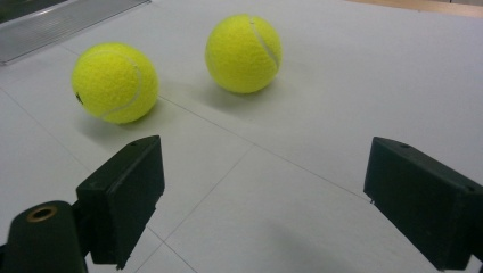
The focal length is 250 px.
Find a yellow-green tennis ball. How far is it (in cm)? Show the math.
Location: (114, 77)
Endpoints: (115, 43), (115, 122)
Size in the image = 122 − 43 = 79 px
Real size ≈ 6.2 cm
Depth = focal length × real size / size in the image = 250 × 6.2 / 79 = 19.6 cm
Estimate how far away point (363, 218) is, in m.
0.14
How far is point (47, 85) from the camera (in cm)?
28.4
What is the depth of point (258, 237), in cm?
14.4
